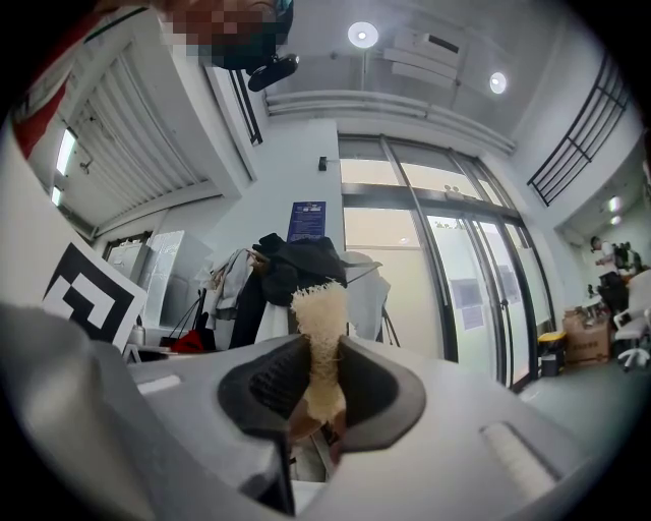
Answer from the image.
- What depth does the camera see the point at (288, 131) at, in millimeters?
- 2135 millimeters
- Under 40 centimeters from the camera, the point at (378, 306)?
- No
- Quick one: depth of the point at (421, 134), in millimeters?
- 2481 millimeters
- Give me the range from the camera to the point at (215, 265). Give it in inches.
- 29.6 inches
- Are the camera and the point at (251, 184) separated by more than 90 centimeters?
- Yes
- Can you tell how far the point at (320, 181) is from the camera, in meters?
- 1.483 meters
